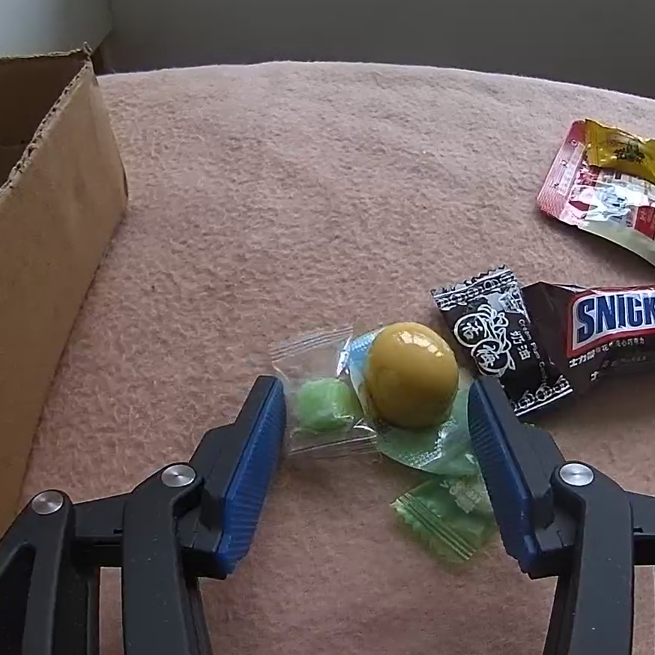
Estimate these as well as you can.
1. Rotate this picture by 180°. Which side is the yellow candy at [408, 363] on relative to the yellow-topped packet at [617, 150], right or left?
right
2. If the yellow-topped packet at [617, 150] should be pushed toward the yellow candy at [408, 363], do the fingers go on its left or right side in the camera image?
right
